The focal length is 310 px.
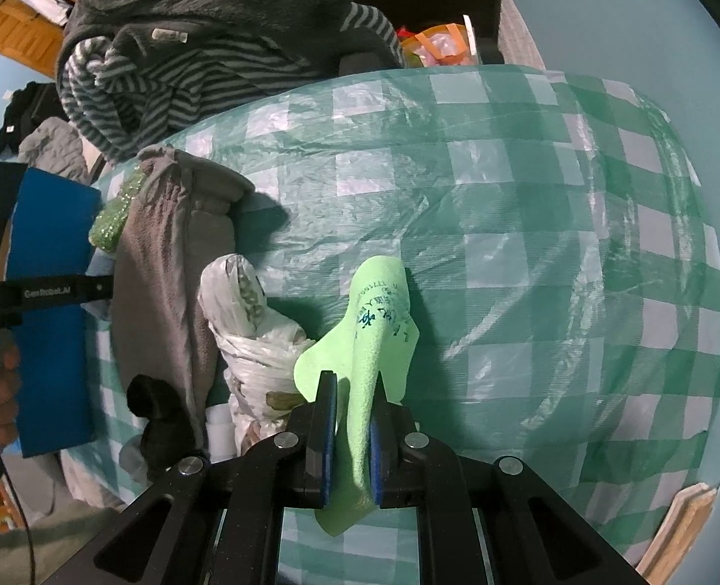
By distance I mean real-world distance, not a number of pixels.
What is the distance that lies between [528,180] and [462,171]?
0.040 meters

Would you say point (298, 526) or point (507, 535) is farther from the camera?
point (298, 526)

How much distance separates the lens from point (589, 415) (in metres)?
0.127

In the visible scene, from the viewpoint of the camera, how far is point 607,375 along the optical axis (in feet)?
0.413

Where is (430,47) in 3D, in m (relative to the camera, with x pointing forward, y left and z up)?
(0.547, -0.172, 0.579)

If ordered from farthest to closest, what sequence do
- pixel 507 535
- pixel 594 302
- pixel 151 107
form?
pixel 151 107 > pixel 594 302 > pixel 507 535

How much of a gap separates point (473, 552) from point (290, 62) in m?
0.464

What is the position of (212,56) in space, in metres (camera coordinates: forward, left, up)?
(0.304, 0.202, 0.339)

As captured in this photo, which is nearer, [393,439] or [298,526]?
[393,439]

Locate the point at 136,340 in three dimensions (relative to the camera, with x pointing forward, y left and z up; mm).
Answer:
(172, 155, -32)

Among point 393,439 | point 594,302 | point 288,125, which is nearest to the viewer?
point 393,439

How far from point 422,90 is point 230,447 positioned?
270mm

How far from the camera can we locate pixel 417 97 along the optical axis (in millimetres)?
173

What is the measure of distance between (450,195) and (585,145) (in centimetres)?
10.4

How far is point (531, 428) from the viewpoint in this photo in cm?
13.8

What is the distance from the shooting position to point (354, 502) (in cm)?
8.3

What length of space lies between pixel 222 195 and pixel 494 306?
164 mm

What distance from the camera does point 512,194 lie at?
154 millimetres

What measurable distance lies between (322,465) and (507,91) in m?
0.227

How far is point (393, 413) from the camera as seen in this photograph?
0.089 meters

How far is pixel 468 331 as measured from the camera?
6.07 inches

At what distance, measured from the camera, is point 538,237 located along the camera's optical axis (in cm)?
14.8

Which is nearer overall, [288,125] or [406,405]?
[406,405]
